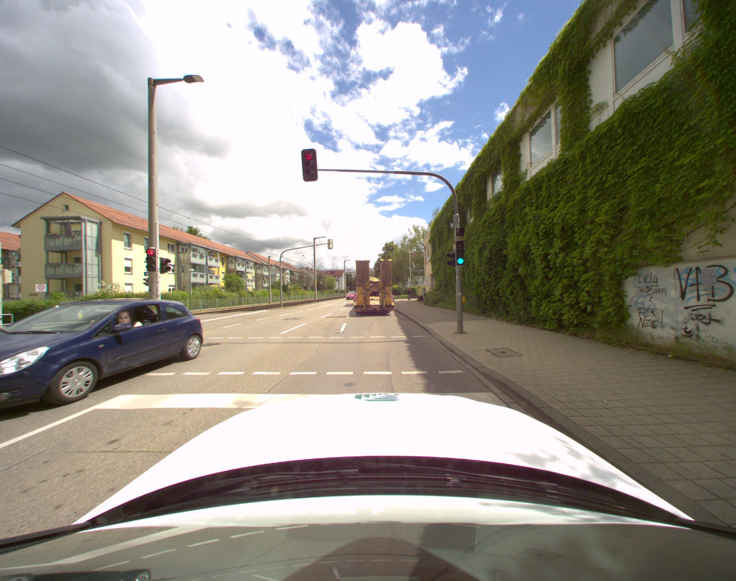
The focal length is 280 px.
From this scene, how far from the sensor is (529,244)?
8918mm

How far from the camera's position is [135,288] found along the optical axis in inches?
1177

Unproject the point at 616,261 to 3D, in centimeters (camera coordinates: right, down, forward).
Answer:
(555, -60, 627)

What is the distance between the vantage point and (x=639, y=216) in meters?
5.76

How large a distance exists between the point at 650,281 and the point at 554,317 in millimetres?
2590

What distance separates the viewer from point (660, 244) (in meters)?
5.38

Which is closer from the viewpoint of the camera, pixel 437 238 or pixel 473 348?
pixel 473 348

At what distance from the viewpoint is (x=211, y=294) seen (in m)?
31.8

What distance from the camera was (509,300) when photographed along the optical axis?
36.3 ft

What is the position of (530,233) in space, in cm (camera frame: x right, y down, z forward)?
(533, -186, 933)

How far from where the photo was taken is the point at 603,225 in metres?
6.32

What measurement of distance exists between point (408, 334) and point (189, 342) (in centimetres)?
653

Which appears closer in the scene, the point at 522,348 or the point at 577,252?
the point at 522,348

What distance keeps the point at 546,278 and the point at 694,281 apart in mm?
3734

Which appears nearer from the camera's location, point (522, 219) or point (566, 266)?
point (566, 266)

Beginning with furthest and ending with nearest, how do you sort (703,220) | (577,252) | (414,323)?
1. (414,323)
2. (577,252)
3. (703,220)

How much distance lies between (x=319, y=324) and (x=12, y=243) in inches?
2598

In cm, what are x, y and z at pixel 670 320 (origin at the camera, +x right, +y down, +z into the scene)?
(576, 61, 533)

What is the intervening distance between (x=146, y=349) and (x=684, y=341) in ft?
32.3

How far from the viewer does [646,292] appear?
5797 mm

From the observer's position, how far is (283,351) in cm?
744

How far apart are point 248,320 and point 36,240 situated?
28965mm

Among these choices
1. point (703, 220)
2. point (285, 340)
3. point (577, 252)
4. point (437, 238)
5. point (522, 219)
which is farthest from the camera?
point (437, 238)
